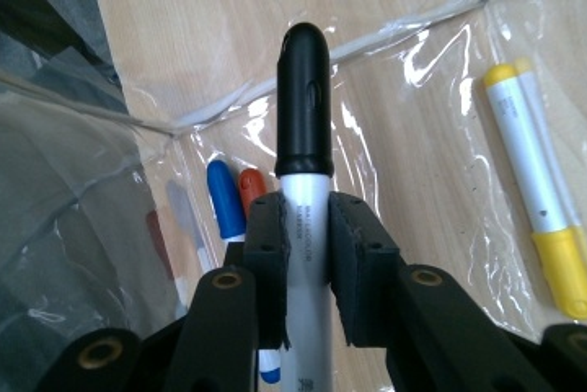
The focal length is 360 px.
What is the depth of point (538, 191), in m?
0.18
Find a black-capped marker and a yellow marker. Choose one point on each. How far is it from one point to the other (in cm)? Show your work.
Black-capped marker: at (305, 105), depth ≈ 10.6 cm
Yellow marker: at (538, 196), depth ≈ 17.6 cm
Gap in the image plane ≈ 12.7 cm
Depth gap = 17.6 - 10.6 = 7.0 cm
Total distance = sqrt(gap in the image plane^2 + depth gap^2) = sqrt(12.7^2 + 7.0^2) = 14.5 cm
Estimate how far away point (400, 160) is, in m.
0.20
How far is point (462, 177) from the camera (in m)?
0.20
